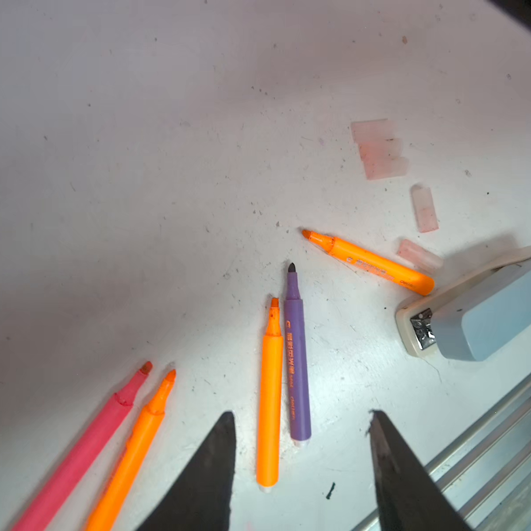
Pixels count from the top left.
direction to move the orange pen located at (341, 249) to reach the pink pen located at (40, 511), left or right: left
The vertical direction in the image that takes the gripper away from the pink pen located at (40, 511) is up.
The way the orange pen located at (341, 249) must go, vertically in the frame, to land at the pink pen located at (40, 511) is down.
